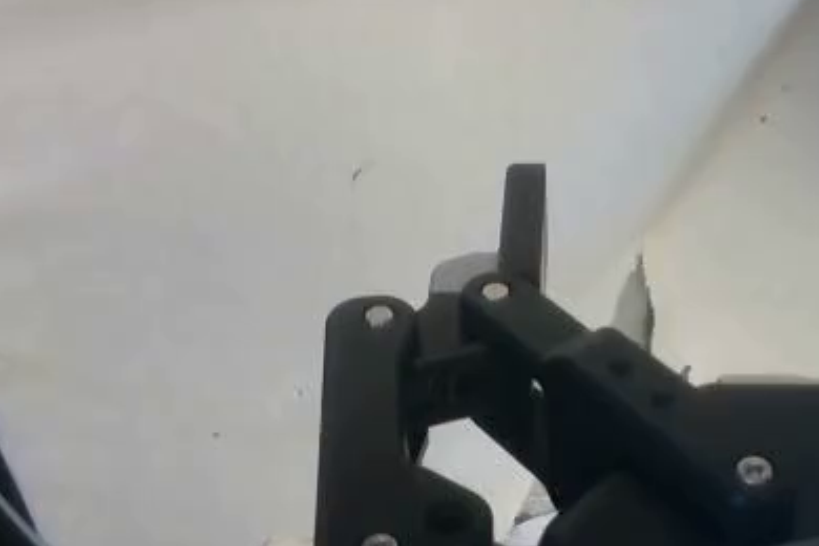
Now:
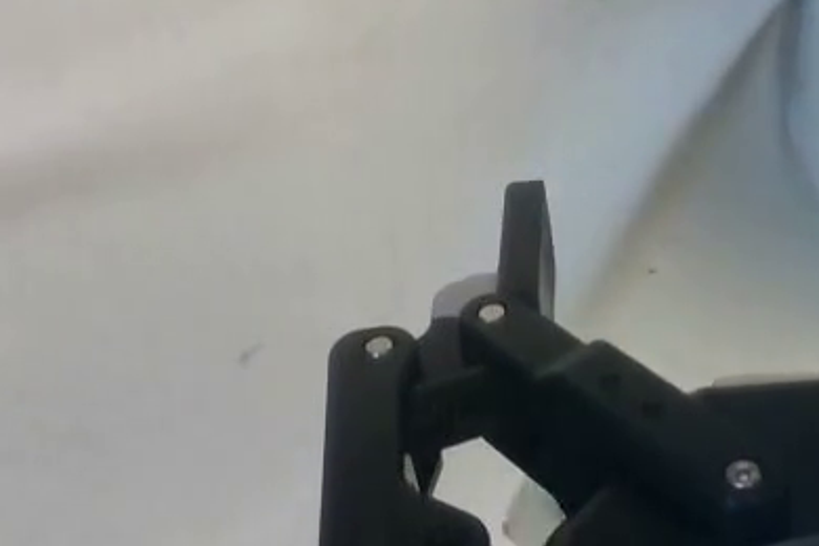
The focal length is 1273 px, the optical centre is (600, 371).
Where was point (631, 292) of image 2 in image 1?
[741, 138]
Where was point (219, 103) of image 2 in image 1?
out of view
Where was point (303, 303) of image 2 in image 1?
[418, 124]
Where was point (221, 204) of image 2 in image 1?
[349, 15]
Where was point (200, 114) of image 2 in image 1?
out of view
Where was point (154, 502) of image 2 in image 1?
[254, 313]
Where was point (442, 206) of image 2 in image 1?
[566, 34]
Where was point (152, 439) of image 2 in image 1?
[258, 250]
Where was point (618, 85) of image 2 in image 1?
out of view
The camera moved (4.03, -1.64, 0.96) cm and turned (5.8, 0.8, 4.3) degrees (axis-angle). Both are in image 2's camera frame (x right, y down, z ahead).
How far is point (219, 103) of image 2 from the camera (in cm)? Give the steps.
Same point in image 1: out of view, so can't triangulate
Depth by eye ≈ 54.2 cm
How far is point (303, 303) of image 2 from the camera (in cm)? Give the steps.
Same point in image 1: (418, 124)
Lens distortion: small
Corrected for the turn = (418, 124) rotated by (-5.8, -0.8, -4.3) degrees = (389, 270)
Disparity in x = 389 - 303 = 86 px
Pixels from centre = 389 - 600 = -211 px
Depth = (focal length × move right - pixels from centre × move ahead) / disparity = (1273 × 4.03 - (-211) × 0.96) / 86 = (5130.19 - (-202.56)) / 86 = 5332.75 / 86 = 62.0 cm
